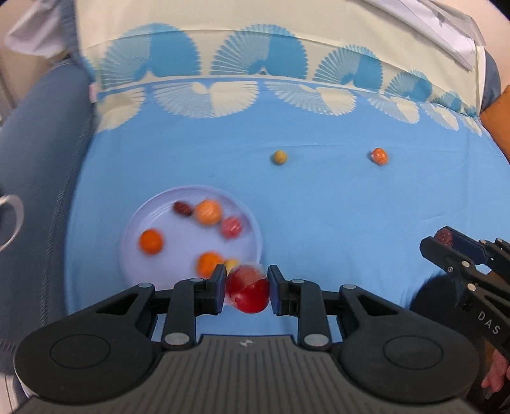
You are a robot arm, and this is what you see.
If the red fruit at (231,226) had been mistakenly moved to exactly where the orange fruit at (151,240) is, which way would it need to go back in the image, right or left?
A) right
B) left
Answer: A) right
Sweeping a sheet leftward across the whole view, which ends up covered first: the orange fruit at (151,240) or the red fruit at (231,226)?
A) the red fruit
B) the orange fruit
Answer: A) the red fruit
